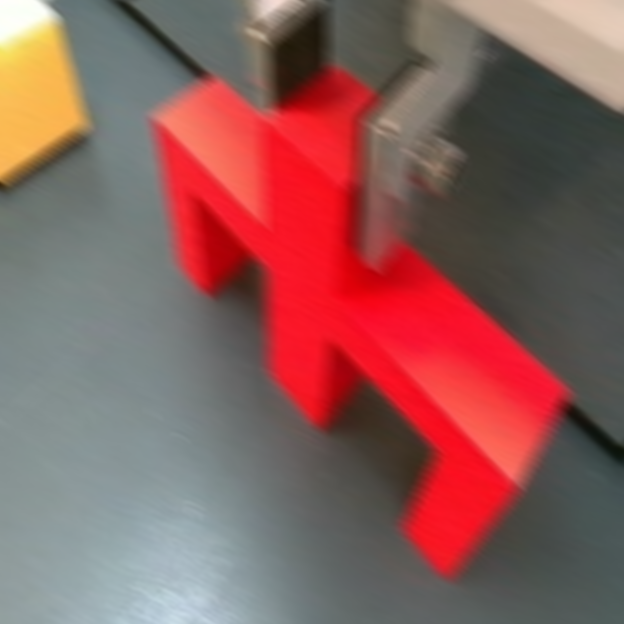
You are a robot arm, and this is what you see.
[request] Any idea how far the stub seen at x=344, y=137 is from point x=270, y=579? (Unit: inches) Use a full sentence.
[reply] Going straight from the stub seen at x=344, y=137 to point x=270, y=579 covers 4.6 inches.
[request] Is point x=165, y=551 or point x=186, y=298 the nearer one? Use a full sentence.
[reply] In the comparison between point x=165, y=551 and point x=186, y=298, the closer to the camera is point x=165, y=551.
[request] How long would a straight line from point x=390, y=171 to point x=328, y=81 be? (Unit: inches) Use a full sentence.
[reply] The actual distance between point x=390, y=171 and point x=328, y=81 is close to 1.5 inches.
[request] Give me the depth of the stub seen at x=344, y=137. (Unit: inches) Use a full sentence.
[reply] Looking through the camera, the stub seen at x=344, y=137 is about 5.1 inches away.
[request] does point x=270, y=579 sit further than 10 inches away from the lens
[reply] no
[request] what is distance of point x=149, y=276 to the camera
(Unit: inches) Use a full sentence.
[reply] The distance from the camera to point x=149, y=276 comes out to 9.0 inches.
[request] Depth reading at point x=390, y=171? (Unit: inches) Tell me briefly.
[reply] The image puts point x=390, y=171 at a depth of 4.5 inches.
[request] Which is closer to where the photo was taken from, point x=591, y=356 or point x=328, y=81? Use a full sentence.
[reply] Comparing how far point x=591, y=356 and point x=328, y=81 are from the camera, the nearer is point x=328, y=81.
